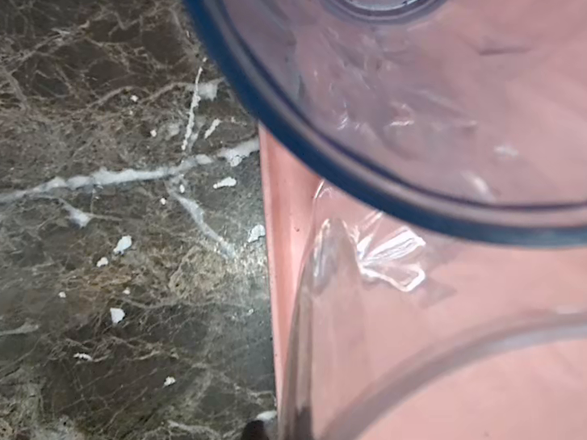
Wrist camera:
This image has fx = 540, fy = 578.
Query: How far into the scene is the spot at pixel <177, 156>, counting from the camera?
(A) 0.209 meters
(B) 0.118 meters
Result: A
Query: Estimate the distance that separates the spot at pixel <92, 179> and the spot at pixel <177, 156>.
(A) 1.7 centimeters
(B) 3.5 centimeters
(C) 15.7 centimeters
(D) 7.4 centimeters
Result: B
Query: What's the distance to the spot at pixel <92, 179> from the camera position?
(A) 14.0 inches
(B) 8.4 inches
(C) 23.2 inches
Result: B
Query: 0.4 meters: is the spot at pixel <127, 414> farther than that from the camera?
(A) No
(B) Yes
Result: A
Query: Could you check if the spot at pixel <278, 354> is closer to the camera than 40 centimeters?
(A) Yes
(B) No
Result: A
